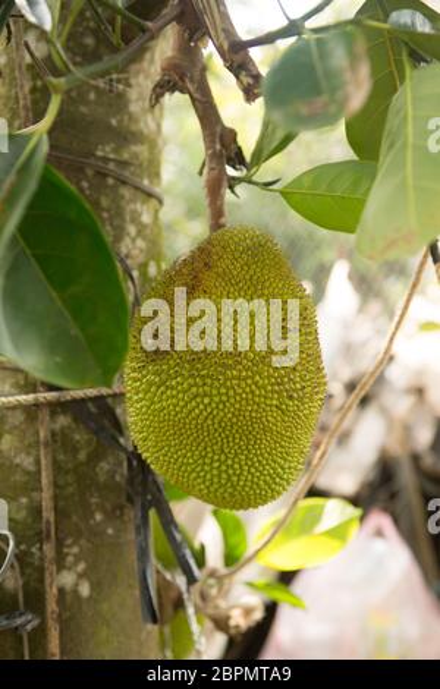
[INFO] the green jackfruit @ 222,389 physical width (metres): 0.2
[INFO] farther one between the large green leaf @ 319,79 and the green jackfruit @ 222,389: green jackfruit
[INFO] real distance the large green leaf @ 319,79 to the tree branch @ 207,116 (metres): 0.5
